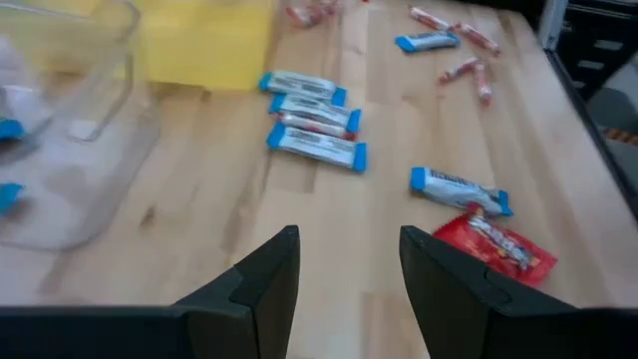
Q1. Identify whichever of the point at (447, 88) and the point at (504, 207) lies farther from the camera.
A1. The point at (447, 88).

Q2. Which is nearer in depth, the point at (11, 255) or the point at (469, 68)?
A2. The point at (11, 255).

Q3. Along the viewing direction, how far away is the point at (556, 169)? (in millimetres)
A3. About 341 mm.

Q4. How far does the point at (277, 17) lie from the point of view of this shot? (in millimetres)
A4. About 445 mm.

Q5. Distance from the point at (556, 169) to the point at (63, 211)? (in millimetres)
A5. About 462 mm.

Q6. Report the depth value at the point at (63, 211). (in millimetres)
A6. About 247 mm.

